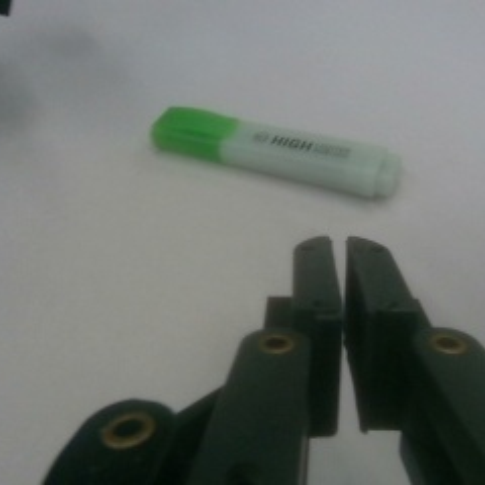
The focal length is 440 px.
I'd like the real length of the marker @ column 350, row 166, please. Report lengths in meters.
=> 0.122 meters
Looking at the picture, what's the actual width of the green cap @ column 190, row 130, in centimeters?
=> 2.5 centimeters
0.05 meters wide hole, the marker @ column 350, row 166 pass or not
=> Yep
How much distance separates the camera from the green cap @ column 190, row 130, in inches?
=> 8.5 inches
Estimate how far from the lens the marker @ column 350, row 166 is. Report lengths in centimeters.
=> 19.7 centimeters
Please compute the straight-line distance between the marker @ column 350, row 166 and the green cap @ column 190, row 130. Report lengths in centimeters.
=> 8.1 centimeters
